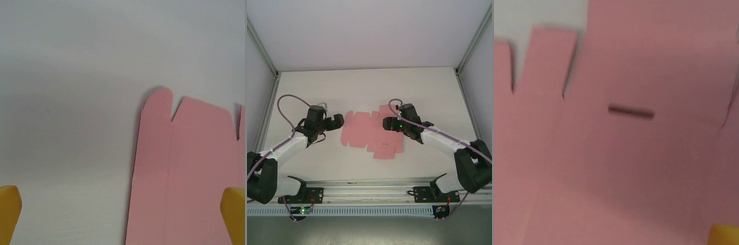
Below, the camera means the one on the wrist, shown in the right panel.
Q1. So if I just push forward from here, do I pass within 4cm of the paper box at x=613, y=169? Yes or no?
A1. Yes

Q2. 4cm forward along the gripper axis — would that still leave it short of the paper box at x=613, y=169? Yes or no?
A2. Yes

